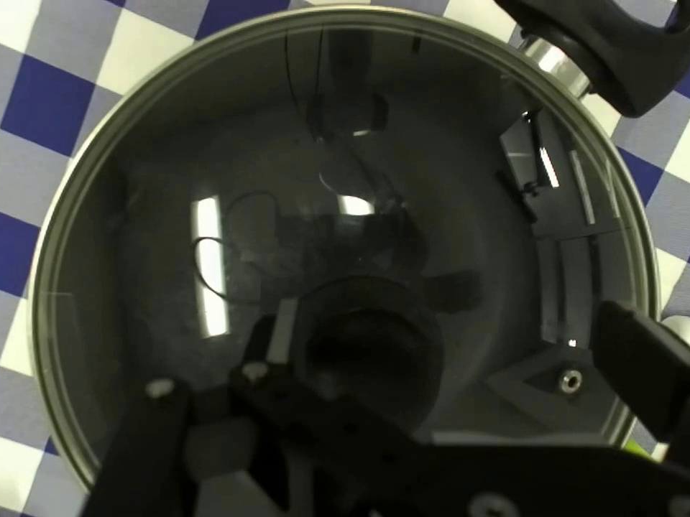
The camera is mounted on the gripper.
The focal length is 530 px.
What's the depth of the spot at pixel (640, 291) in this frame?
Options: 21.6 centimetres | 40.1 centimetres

21.6 centimetres

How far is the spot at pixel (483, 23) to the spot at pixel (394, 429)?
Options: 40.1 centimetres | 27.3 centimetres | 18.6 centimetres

27.3 centimetres

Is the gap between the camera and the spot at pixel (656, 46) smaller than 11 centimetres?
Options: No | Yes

No

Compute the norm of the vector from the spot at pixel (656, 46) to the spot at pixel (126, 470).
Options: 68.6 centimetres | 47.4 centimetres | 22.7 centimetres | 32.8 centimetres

22.7 centimetres

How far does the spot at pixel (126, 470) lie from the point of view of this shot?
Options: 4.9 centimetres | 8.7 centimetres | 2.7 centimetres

8.7 centimetres

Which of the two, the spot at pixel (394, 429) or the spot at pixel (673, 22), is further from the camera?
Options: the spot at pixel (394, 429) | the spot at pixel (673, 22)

the spot at pixel (673, 22)

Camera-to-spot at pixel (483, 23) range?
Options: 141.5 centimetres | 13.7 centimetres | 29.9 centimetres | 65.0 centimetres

29.9 centimetres

